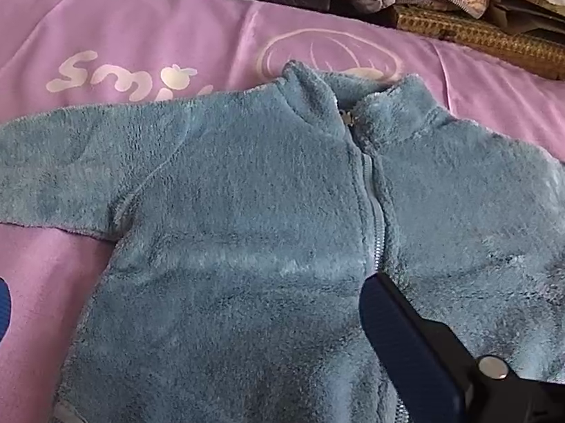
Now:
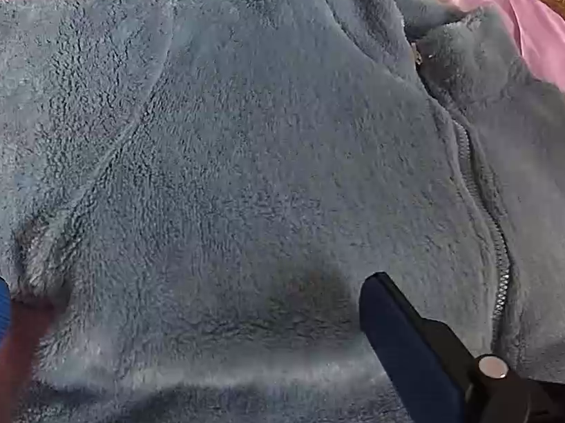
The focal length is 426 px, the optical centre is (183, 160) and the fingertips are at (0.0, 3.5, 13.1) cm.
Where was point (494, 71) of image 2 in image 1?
[409, 120]
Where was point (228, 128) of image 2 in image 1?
[215, 164]
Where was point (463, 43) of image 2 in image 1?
[379, 106]
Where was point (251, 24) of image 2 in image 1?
[236, 113]
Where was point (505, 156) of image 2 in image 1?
[405, 171]
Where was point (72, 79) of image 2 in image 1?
[136, 144]
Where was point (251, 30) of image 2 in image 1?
[236, 116]
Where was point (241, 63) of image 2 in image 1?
[228, 135]
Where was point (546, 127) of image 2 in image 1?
[455, 150]
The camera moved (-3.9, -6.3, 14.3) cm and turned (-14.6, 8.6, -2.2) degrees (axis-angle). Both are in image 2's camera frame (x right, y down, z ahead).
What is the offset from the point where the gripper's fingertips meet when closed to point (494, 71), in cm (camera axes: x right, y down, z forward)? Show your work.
Same point in image 1: (409, 120)
Lens distortion: too large to triangulate
Depth ≈ 20.7 cm
Right of the camera ≈ 19.2 cm
Down from the camera ≈ -5.5 cm
From the fingertips = (right, down, depth) - fingertips = (19.2, -5.5, 20.7) - (0.0, 3.5, 13.1) = (19.2, -9.0, 7.6) cm
Is that point where the fingertips would close? no
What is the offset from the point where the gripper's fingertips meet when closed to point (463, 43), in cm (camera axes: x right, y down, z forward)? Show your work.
Same point in image 1: (379, 106)
Lens distortion: too large to triangulate
Depth ≈ 20.2 cm
Right of the camera ≈ 16.2 cm
Down from the camera ≈ -6.8 cm
From the fingertips = (right, down, depth) - fingertips = (16.2, -6.8, 20.2) - (0.0, 3.5, 13.1) = (16.2, -10.3, 7.1) cm
Is that point where the fingertips would close? no
